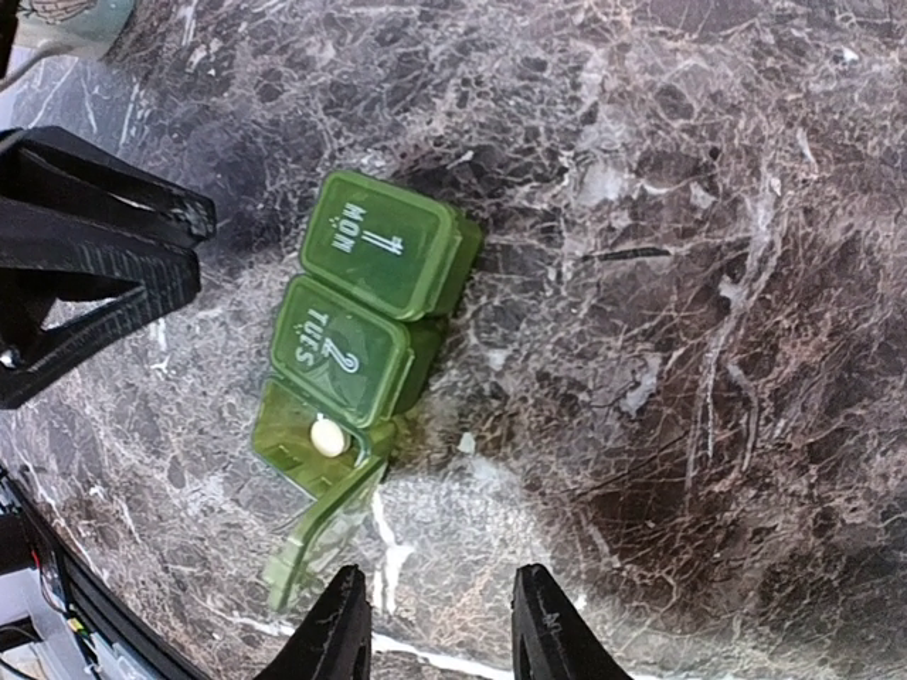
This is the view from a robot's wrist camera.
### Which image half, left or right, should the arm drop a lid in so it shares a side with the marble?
right

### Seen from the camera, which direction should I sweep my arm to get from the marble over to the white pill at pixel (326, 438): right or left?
left

